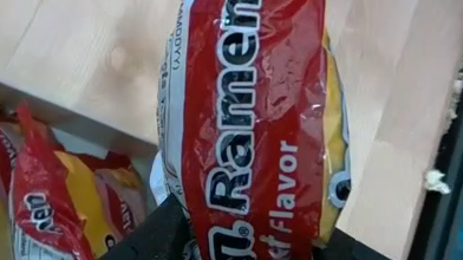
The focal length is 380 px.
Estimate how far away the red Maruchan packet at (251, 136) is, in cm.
7.6
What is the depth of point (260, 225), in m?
0.072
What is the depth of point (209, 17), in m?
0.076
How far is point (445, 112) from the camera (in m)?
0.295
